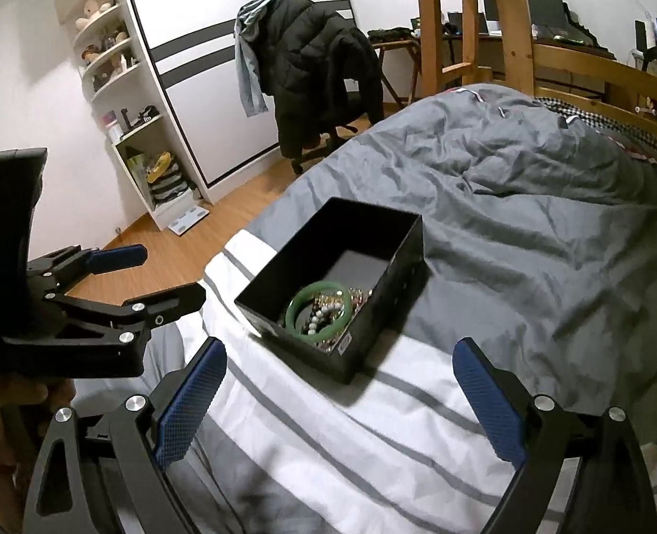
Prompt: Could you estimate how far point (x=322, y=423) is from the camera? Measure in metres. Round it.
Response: 0.21 metres

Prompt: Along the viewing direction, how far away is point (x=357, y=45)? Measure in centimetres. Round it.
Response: 90 centimetres

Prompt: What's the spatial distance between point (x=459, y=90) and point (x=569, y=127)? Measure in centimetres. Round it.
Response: 26 centimetres

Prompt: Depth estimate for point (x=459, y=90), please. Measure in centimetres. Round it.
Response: 47 centimetres

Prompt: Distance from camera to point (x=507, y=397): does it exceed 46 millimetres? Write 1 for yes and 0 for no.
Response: 1

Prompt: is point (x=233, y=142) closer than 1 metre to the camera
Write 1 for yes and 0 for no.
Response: 0

